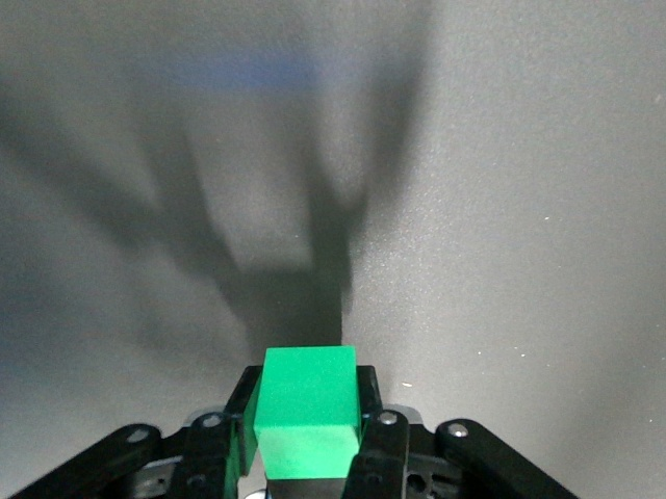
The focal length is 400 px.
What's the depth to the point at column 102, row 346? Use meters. approximately 0.181 meters
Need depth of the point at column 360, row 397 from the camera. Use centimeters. approximately 13.4 centimeters
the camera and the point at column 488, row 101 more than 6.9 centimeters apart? yes
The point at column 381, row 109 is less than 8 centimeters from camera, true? no
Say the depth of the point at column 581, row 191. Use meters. approximately 0.144 meters
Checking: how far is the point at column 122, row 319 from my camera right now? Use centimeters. approximately 17.2 centimeters
